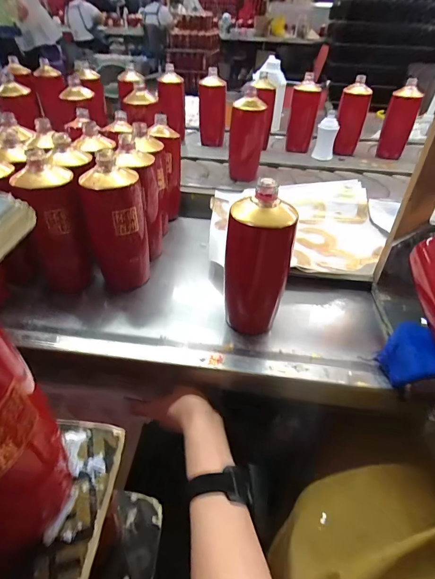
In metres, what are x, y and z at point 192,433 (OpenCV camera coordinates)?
(-0.028, 0.161, 0.368)

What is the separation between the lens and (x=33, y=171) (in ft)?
1.39

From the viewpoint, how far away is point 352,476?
396 millimetres

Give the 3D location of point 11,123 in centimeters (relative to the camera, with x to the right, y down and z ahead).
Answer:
(-37.9, -30.5, 60.5)

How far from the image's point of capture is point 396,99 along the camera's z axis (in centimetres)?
94.2

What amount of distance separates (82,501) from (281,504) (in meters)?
0.43

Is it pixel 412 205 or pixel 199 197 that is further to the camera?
pixel 199 197

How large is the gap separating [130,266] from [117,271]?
23 millimetres

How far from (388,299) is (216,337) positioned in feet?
0.98

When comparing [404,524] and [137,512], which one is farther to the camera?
[137,512]

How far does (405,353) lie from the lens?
0.38 m

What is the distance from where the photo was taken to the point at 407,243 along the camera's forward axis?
48.0 centimetres

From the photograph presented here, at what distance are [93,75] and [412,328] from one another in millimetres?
1074

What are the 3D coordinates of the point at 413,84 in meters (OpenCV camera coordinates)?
(0.554, -0.580, 0.930)

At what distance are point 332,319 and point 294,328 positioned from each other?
0.196 feet

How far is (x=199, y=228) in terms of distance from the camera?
0.70m

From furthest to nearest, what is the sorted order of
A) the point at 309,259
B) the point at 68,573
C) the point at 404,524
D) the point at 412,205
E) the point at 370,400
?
1. the point at 309,259
2. the point at 412,205
3. the point at 370,400
4. the point at 404,524
5. the point at 68,573

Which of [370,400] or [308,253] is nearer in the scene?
[370,400]

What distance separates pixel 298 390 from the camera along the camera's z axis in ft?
1.35

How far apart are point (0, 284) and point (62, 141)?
24.4cm

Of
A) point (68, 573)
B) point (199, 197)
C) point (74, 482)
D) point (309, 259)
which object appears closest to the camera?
point (68, 573)

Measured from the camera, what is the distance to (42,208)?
43.3 centimetres

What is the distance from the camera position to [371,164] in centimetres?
92.7
